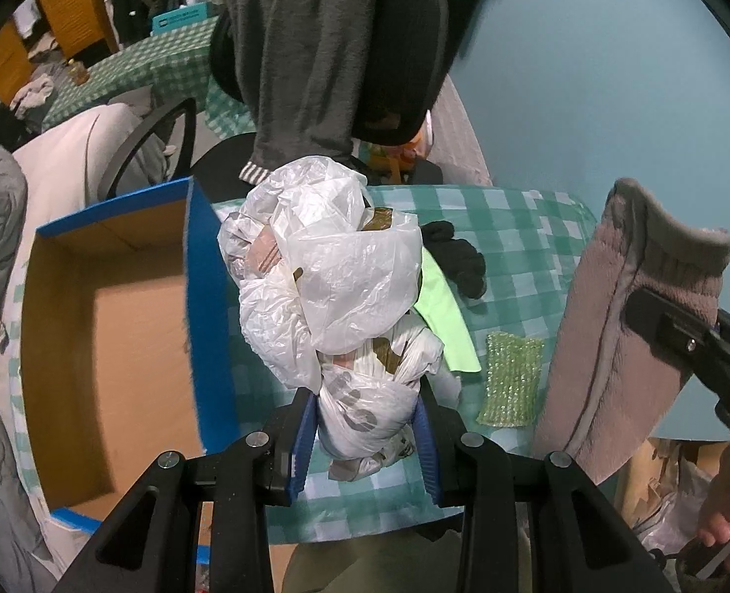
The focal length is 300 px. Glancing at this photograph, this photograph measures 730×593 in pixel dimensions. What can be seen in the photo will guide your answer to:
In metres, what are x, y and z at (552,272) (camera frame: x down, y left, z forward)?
(-0.034, -0.255, 0.354)

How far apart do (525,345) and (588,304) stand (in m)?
0.221

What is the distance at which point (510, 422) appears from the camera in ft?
0.958

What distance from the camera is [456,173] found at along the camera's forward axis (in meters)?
0.739

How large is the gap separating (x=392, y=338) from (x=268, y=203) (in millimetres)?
71

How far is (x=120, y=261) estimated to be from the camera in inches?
11.07

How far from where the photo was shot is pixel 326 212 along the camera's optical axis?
95 mm

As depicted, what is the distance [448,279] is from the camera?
0.330 m

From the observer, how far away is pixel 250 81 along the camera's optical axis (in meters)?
0.452

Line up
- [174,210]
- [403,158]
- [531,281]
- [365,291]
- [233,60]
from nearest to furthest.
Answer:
[365,291] < [174,210] < [531,281] < [233,60] < [403,158]

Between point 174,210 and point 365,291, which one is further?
point 174,210

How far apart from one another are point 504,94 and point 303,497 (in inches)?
35.20

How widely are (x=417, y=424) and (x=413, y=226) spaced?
0.226ft

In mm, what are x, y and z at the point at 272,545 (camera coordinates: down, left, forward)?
(269, 100, 234)

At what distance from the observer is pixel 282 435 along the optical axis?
3.06 inches

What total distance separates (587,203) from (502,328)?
32.8cm

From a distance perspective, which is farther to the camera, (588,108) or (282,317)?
(588,108)

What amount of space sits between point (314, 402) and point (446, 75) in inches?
45.66

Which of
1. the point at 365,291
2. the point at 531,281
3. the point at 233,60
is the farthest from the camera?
the point at 233,60

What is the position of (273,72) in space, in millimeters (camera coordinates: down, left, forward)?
(-417, 168, 432)

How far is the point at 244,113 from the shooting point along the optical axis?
3.861 feet

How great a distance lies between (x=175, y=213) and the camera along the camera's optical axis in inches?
9.31

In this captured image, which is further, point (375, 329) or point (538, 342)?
point (538, 342)
